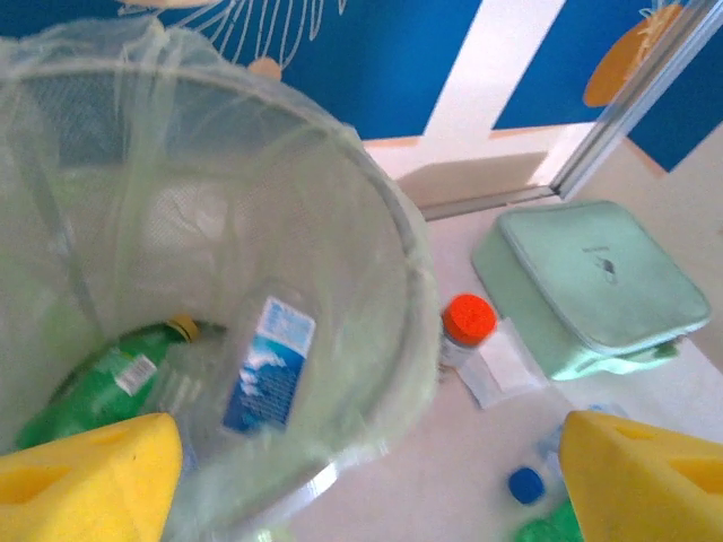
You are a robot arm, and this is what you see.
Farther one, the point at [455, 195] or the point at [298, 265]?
point at [455, 195]
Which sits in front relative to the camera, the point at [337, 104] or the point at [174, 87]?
point at [174, 87]
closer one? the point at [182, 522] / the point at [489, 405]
point at [182, 522]
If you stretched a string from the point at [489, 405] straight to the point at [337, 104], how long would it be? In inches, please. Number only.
14.9
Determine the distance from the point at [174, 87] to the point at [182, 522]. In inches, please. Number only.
9.3
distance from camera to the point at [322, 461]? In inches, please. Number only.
5.9
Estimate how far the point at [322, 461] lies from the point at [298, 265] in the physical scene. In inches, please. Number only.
7.6
